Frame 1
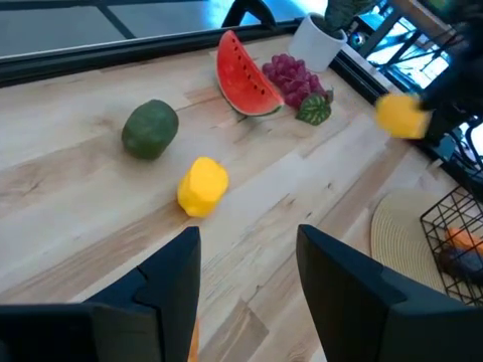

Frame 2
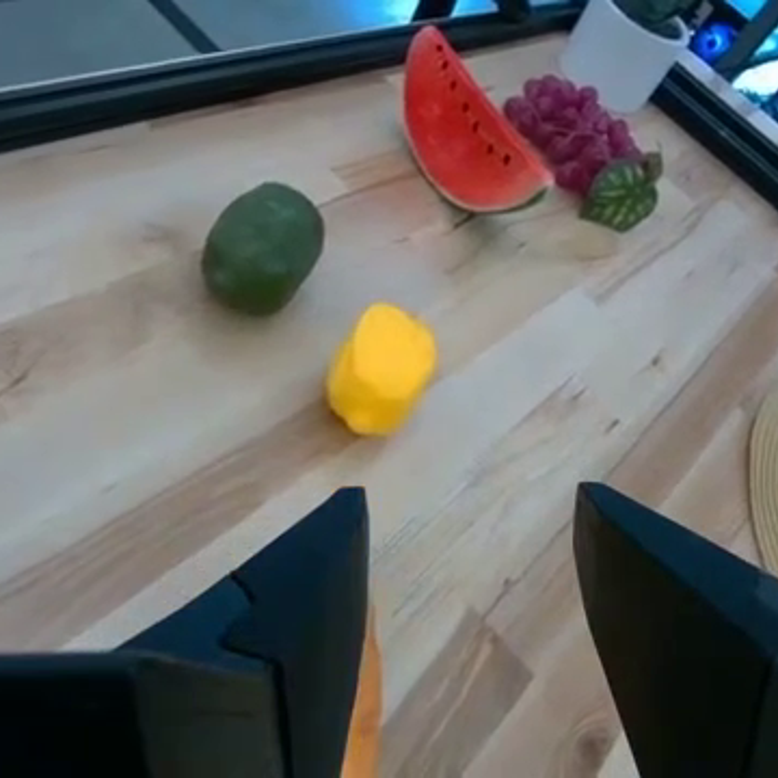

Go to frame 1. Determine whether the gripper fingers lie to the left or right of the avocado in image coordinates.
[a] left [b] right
[b]
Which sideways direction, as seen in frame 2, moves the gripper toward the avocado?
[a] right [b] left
[b]
